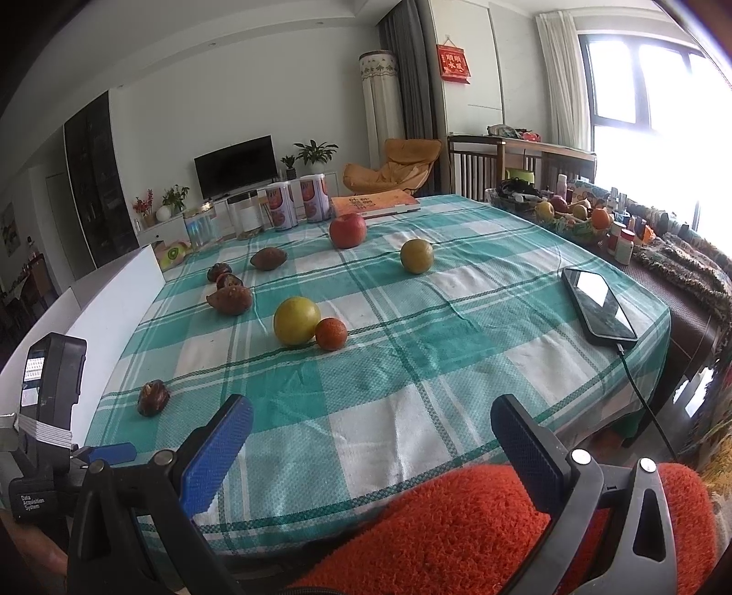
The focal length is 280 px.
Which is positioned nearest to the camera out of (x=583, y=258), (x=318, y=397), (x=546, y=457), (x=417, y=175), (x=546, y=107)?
(x=546, y=457)

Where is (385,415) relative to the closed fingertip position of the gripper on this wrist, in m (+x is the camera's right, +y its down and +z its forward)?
(0.011, 0.043, 0.082)

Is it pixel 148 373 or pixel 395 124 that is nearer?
pixel 148 373

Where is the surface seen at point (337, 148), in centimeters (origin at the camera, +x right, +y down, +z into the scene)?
(-35.4, -178.9, 265.7)

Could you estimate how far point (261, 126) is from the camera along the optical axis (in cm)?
230.7

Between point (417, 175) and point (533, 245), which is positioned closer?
point (533, 245)

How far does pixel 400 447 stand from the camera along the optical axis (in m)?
0.186

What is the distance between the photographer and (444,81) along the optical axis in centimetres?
182.4

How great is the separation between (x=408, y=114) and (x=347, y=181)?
1149 millimetres

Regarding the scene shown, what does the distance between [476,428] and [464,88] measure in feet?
9.533

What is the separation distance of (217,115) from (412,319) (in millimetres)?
3213

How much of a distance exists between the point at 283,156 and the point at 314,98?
738mm

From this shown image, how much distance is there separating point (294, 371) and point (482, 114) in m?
2.957

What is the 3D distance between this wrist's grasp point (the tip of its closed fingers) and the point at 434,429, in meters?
0.096

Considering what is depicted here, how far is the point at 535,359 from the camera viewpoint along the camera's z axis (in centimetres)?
23.5

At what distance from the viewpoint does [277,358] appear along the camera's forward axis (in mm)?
278

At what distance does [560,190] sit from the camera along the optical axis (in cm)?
85.7

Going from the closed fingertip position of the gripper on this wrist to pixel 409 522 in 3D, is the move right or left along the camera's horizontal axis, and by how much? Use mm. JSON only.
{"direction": "right", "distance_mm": 20}

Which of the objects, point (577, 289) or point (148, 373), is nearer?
point (148, 373)

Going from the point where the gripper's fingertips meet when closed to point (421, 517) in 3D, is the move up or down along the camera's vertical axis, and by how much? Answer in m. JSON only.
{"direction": "down", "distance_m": 0.071}

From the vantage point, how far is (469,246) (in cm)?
45.9

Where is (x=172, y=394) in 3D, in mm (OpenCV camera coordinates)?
(-215, 86, 242)

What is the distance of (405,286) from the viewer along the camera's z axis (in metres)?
0.370

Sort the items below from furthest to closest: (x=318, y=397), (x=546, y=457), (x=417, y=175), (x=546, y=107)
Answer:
(x=546, y=107)
(x=417, y=175)
(x=318, y=397)
(x=546, y=457)

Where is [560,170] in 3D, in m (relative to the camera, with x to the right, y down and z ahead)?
(2.120, -1.605, 2.302)

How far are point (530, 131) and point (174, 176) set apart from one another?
396.5cm

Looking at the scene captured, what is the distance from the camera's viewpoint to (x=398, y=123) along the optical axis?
7.824 ft
